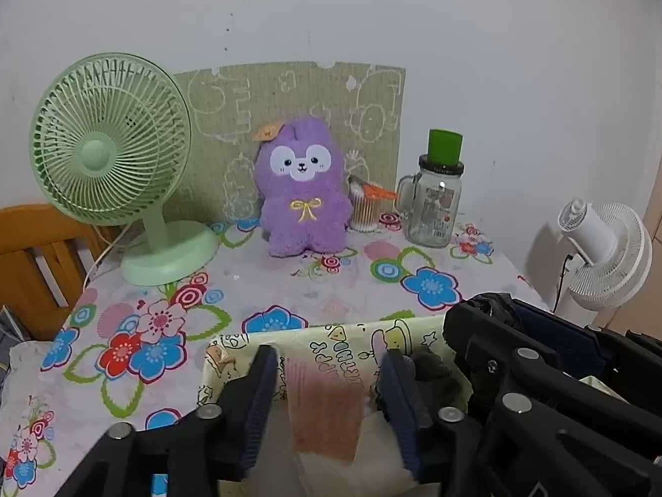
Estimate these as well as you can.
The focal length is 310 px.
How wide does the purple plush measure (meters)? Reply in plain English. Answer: The purple plush: about 0.123 metres.
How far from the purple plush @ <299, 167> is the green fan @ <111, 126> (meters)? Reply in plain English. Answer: My estimate is 0.271 metres.
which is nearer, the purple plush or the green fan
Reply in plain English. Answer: The green fan is closest.
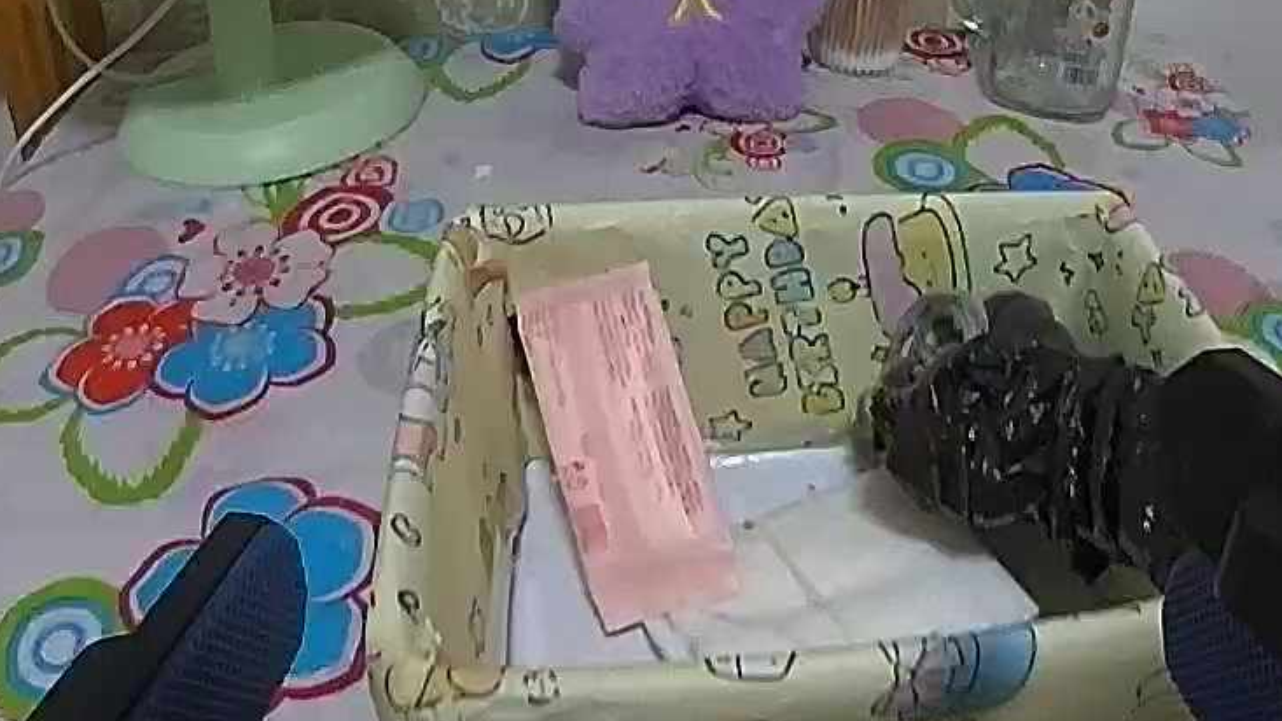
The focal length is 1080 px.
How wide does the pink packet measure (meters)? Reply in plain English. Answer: The pink packet: about 0.040 metres.
